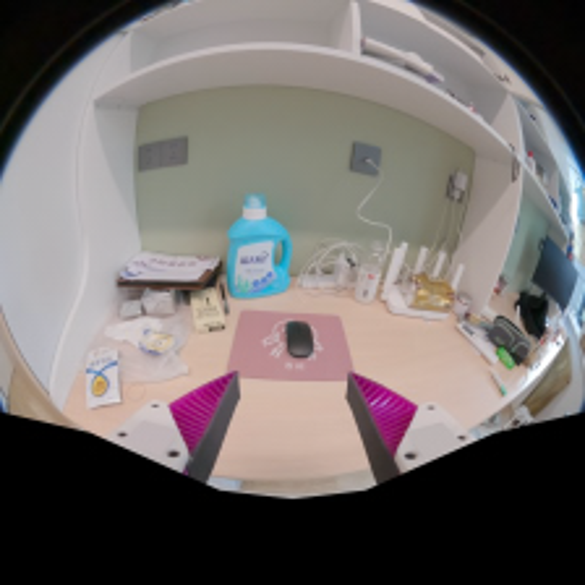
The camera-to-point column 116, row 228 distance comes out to 48.0 cm.
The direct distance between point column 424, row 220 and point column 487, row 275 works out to 30.5 cm.
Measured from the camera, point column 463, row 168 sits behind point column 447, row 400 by 17.7 cm.
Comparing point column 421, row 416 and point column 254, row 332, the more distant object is point column 254, row 332.
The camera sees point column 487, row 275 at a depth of 56.7 cm.
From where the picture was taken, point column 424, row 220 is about 66.9 cm away.
